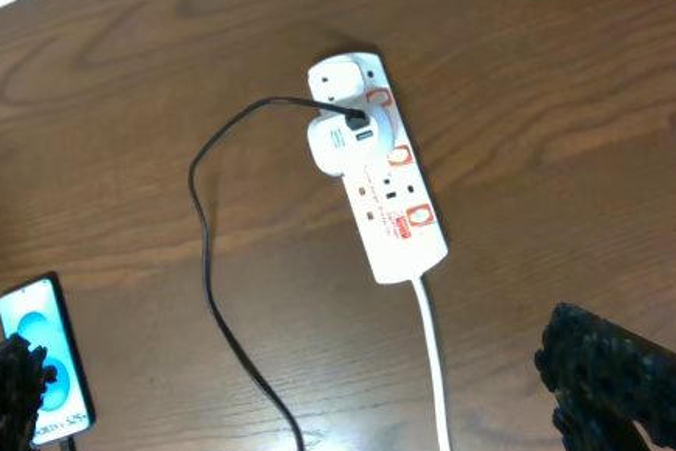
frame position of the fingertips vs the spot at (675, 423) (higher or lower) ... higher
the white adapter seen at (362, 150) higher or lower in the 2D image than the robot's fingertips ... higher
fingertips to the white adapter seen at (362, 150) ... 33.2 cm
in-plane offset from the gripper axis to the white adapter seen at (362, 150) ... right 7.3 cm; down 7.8 cm
